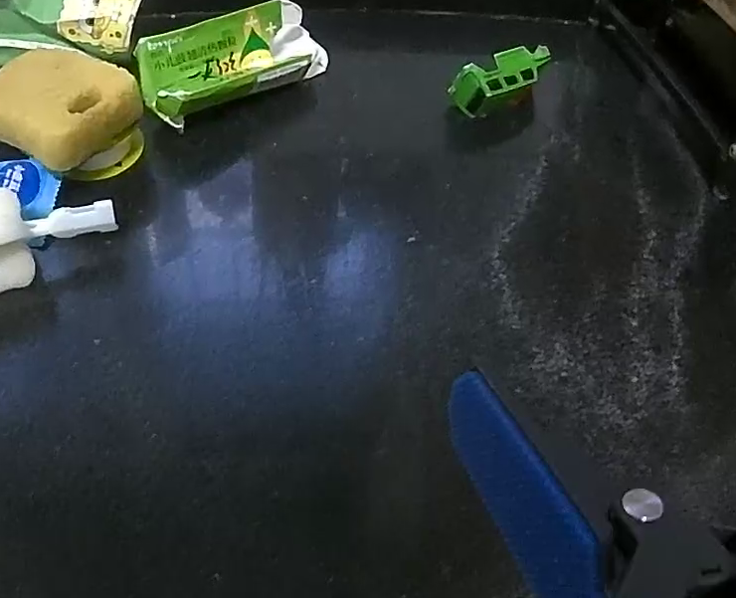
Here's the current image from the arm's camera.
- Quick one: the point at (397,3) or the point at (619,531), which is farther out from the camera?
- The point at (397,3).
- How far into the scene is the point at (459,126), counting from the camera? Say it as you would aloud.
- Thirty-six centimetres.
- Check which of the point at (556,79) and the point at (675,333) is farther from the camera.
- The point at (556,79).
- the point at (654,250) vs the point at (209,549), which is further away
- The point at (654,250).
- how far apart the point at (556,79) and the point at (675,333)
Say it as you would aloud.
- Twenty-one centimetres.
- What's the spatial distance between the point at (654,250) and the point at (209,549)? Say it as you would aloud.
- Twenty-seven centimetres.
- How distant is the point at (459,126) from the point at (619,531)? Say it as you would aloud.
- Thirty-one centimetres.
